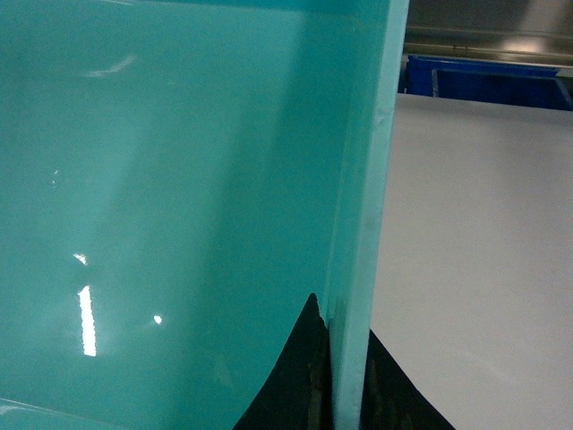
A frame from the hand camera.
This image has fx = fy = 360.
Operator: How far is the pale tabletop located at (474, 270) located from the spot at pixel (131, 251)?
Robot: 30.8cm.
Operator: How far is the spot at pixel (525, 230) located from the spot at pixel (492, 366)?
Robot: 14.6cm.
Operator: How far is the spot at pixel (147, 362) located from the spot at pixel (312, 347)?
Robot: 12.0cm.
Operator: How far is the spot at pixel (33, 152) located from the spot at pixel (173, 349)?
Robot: 13.1cm.
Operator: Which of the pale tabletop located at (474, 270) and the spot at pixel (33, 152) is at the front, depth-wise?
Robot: The spot at pixel (33, 152).
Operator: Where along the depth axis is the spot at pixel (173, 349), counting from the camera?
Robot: 16.3cm.
